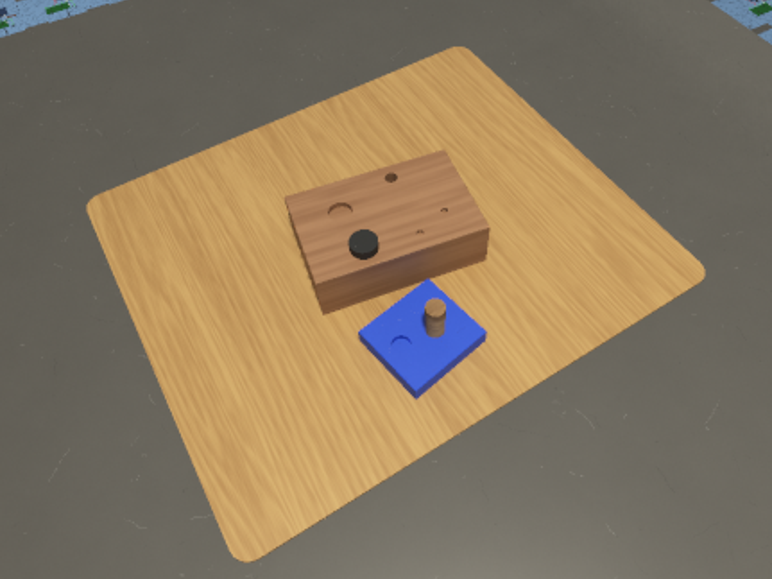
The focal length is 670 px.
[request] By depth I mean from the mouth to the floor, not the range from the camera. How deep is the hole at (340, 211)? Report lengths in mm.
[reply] Approximately 5 millimeters
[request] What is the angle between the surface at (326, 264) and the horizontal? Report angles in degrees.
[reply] Approximately 0°
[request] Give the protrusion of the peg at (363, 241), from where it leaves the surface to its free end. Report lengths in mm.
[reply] Approximately 8 millimeters
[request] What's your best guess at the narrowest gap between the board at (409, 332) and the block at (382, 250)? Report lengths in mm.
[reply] Approximately 7 millimeters
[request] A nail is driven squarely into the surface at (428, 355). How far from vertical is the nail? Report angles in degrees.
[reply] Approximately 0°
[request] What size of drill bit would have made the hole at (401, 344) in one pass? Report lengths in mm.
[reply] Approximately 14 millimeters
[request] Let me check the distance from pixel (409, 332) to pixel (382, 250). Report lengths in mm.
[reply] Approximately 61 millimeters
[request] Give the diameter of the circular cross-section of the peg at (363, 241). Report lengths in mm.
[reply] Approximately 21 millimeters
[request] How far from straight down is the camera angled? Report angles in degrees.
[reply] Approximately 33°
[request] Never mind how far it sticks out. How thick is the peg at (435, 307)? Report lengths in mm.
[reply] Approximately 14 millimeters
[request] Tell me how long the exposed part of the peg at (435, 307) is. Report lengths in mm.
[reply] Approximately 29 millimeters
